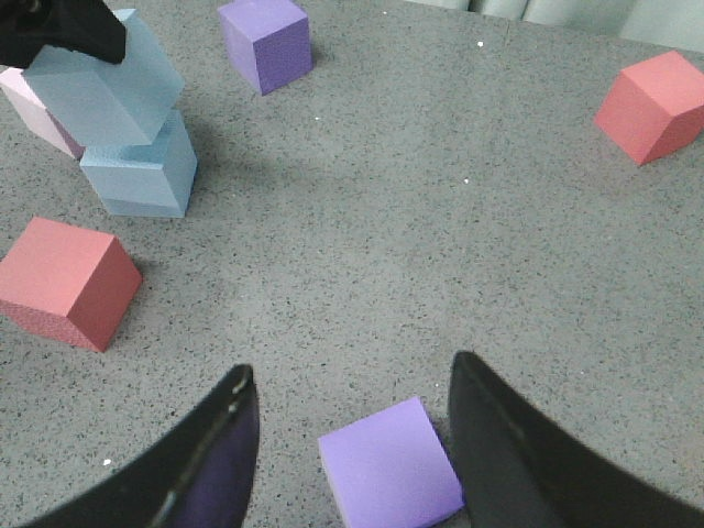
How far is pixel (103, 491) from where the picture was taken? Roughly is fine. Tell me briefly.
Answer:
Depth: 0.07 m.
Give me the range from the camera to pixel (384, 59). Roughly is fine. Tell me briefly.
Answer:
It's 0.55 m away.
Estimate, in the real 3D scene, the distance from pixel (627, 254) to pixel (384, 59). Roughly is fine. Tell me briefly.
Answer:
Best guess: 0.29 m.
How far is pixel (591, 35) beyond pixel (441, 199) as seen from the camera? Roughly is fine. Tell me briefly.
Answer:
Pixel (591, 35) is farther by 0.12 m.
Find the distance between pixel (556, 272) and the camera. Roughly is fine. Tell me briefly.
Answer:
About 0.42 m.
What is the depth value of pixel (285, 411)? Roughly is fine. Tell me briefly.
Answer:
The camera is 0.36 m from pixel (285, 411).
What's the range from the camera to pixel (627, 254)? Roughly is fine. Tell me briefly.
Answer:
0.43 m from the camera.
